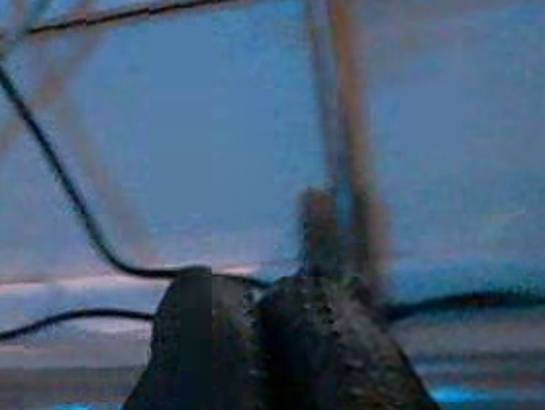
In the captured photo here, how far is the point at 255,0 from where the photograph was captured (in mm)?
433

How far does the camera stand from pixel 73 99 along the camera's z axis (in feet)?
1.53

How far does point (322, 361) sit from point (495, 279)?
1.232 ft

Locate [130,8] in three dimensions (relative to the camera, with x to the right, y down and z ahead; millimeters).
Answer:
(-82, -113, 443)

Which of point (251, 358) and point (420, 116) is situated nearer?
point (251, 358)

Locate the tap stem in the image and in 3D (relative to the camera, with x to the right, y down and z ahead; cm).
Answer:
(332, 69), at (2.8, -6.6, 38.2)

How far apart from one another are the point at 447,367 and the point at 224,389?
326mm

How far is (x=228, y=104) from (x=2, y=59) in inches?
5.66

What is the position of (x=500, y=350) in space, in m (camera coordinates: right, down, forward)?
(0.111, 0.071, 0.385)

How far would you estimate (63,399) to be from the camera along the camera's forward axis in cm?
39.9

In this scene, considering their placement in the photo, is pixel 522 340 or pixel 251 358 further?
pixel 522 340

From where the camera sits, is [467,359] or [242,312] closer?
[242,312]

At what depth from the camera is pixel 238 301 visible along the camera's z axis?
8.4 centimetres

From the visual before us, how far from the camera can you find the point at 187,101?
0.45m

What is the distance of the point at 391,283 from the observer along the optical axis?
44.3cm

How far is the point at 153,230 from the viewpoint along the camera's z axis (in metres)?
0.48

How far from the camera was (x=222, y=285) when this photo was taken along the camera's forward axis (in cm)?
8.7

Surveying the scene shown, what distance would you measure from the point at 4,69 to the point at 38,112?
3.3 cm
